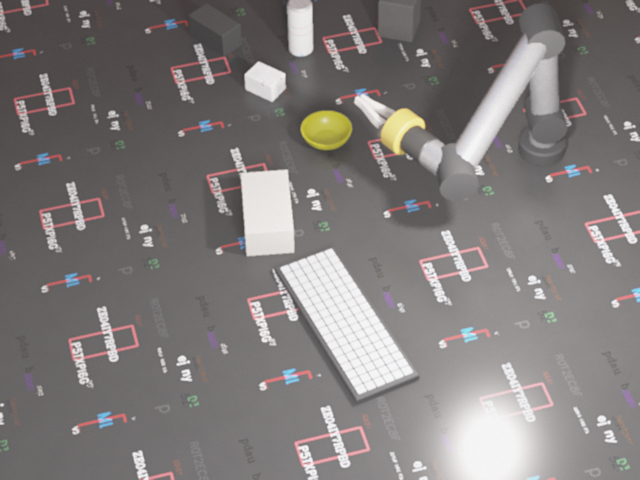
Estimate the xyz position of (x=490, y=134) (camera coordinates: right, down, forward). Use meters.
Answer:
(0.324, -0.200, 3.037)

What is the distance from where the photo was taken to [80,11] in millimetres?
3670

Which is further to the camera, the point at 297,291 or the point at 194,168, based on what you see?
the point at 194,168

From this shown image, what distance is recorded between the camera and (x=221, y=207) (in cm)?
324.8

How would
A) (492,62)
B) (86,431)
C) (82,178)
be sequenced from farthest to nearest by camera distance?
1. (492,62)
2. (82,178)
3. (86,431)

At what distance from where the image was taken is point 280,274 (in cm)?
310.6

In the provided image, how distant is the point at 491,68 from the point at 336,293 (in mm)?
744

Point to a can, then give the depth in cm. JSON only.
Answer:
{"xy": [300, 27], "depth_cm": 348.7}

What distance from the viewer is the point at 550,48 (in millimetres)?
3081

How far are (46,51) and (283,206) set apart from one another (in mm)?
773

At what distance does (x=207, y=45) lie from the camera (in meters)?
3.58

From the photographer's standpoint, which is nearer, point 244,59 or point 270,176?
point 270,176

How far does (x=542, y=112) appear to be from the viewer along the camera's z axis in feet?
10.58

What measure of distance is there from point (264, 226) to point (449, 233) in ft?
1.23

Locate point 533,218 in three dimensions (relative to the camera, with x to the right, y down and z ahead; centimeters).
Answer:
(42.9, -4.3, 321.5)

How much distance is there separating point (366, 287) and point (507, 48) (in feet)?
2.52

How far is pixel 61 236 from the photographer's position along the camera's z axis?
3.20 m

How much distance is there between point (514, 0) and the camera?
3.67 metres
